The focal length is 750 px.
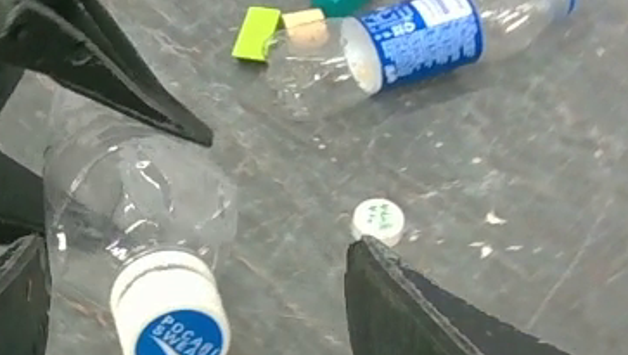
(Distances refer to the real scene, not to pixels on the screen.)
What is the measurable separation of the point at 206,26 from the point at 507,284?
29.5 cm

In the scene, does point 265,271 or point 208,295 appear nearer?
point 208,295

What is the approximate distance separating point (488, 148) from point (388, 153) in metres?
0.066

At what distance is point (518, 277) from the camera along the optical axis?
454mm

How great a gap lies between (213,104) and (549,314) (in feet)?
0.835

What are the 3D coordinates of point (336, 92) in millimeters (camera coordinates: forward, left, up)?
(515, -13, 58)

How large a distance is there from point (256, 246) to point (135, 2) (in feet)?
0.842

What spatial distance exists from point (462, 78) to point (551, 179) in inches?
3.91

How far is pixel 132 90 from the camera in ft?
0.849

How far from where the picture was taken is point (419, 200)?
48.5 cm

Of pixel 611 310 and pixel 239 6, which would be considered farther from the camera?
pixel 239 6

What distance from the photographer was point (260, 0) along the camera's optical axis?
0.601 m

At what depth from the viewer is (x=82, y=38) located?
23.5 cm

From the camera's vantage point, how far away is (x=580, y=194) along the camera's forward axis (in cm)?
49.3

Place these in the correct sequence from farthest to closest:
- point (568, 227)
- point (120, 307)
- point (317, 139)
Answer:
point (317, 139), point (568, 227), point (120, 307)

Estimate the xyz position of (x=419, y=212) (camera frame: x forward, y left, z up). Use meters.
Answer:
(0.480, -0.063, -0.021)

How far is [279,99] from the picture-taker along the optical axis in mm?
534

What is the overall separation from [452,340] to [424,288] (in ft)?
0.071

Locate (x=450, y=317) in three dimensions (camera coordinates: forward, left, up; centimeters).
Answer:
(10.4, -1.8, -1.9)

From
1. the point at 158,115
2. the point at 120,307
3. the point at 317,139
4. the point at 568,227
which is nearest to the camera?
the point at 120,307

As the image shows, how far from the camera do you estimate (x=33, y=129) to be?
482mm

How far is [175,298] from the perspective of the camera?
0.637ft

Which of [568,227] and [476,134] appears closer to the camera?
[568,227]
